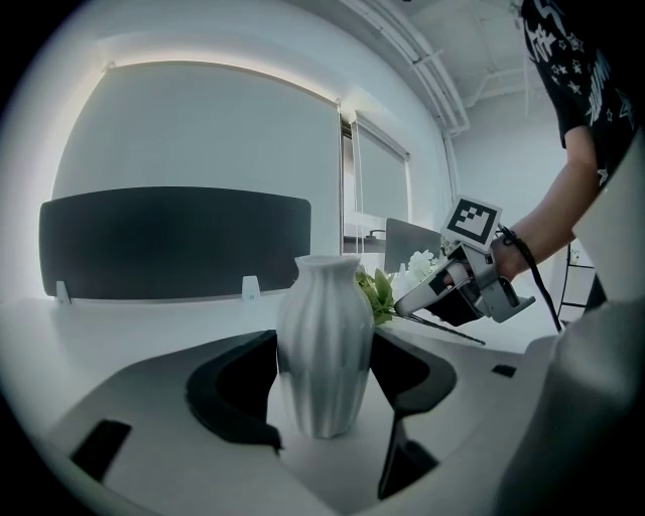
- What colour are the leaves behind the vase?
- The leaves are green.
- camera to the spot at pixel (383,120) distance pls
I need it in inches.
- Approx. 30.6 inches
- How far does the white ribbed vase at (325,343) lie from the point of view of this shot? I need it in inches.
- Approx. 2.5 inches
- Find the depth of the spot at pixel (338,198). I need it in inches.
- Approx. 26.7 inches
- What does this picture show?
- A fisheye view of a white vase on a white table between dark gripper fingers, with a person's arm holding another device beside some flowers and leaves.
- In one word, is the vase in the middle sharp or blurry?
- Sharp
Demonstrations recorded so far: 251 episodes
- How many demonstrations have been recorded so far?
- 251 episodes
